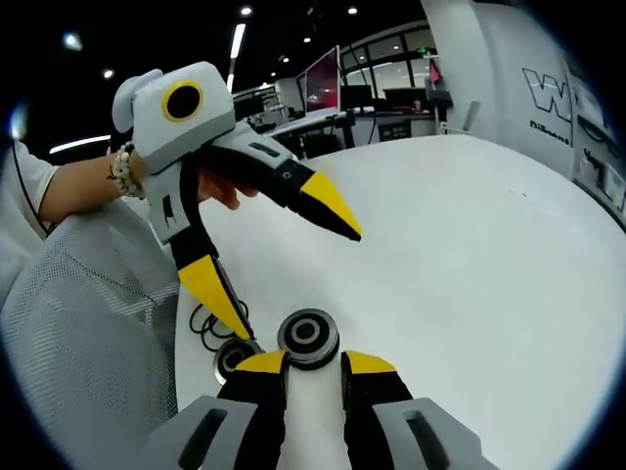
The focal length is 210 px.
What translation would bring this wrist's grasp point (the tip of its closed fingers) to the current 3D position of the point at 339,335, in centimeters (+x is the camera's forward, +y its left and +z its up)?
(1.9, -1.4, -0.3)

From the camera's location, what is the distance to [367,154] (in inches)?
19.39

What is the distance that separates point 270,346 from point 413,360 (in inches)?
4.21

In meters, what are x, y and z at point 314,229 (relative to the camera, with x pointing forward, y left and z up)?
(0.259, 0.002, 0.023)

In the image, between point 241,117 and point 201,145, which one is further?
point 241,117

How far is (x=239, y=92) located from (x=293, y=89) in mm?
1281

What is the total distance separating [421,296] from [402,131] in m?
2.053

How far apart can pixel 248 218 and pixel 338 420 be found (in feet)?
0.995

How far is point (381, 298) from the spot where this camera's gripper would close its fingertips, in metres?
0.065

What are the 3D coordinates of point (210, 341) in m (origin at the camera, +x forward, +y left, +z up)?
(0.157, 0.096, -0.085)

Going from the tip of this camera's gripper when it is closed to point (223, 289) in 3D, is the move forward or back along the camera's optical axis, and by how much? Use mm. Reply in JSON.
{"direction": "back", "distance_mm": 31}

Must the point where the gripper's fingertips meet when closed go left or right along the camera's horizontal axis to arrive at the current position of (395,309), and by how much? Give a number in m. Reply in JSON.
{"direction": "right", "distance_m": 0.059}

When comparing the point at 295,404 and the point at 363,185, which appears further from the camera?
the point at 363,185

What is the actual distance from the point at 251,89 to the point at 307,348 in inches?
206.09

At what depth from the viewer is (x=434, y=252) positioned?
187 mm

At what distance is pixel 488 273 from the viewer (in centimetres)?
14.7

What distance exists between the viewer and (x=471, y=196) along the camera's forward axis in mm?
253

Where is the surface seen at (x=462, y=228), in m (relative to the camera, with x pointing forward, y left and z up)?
(0.203, -0.175, 0.023)

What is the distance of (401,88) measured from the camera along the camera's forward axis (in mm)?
2004

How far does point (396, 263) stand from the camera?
0.613 ft

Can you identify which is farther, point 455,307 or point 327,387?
point 455,307

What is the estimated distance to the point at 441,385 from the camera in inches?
3.71

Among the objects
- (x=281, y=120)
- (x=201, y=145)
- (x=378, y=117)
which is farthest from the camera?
(x=281, y=120)

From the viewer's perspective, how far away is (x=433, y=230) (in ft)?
0.695

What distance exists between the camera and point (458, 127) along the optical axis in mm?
1381

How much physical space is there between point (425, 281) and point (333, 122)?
1.916 feet

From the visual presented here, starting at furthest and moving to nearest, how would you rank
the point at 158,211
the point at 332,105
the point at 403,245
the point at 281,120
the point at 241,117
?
the point at 281,120 > the point at 241,117 > the point at 332,105 > the point at 403,245 > the point at 158,211
